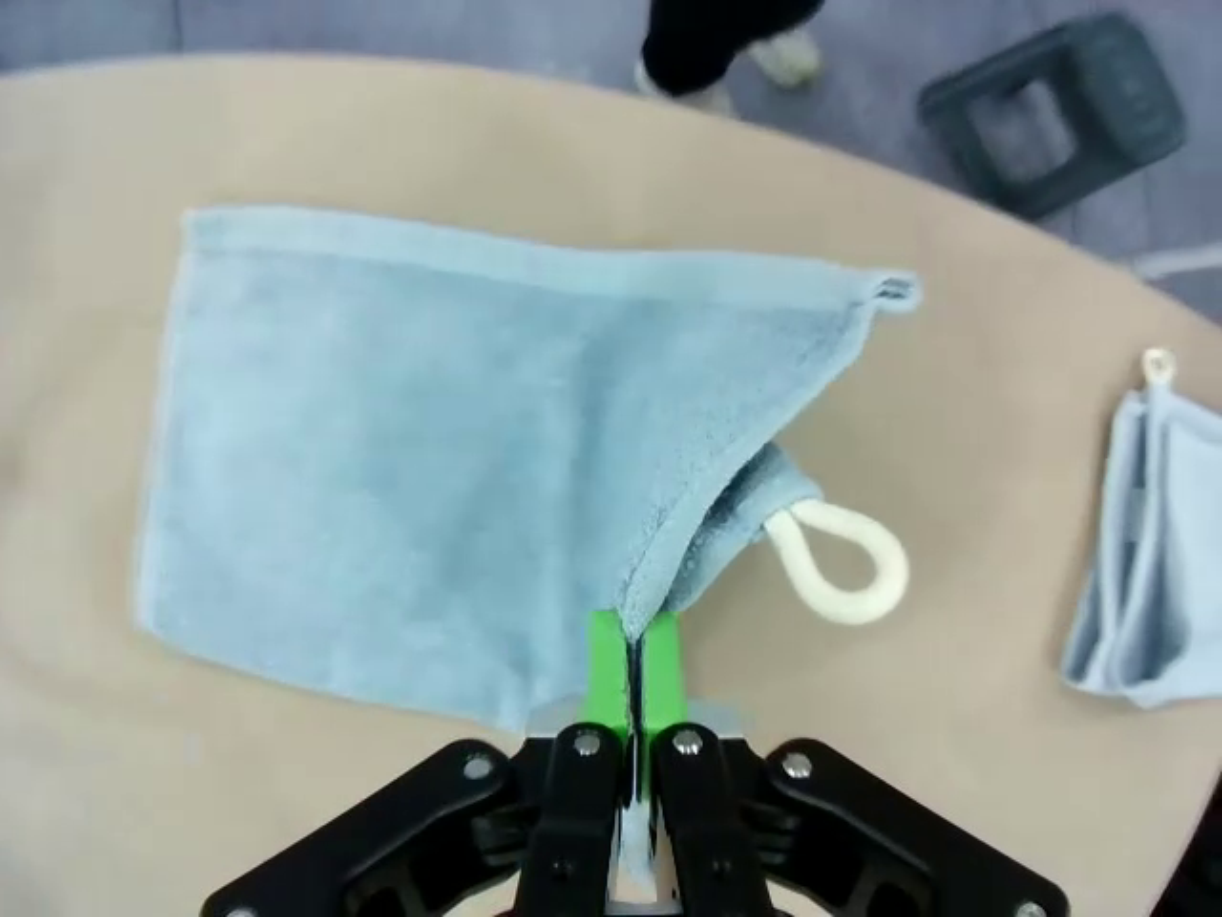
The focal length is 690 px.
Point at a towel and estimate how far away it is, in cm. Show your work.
Location: (421, 459)
Endpoints: (499, 727), (547, 246)
Span in pixels = √((547 - 499)² + (727 - 246)²) = 483 px
True span ≈ 21.0 cm
Distance = focal length × true span / span in pixels = 690 × 21.0 / 483 = 30.0 cm
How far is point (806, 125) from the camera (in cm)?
116.0
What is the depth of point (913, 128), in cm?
117.8
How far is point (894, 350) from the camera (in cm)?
29.4
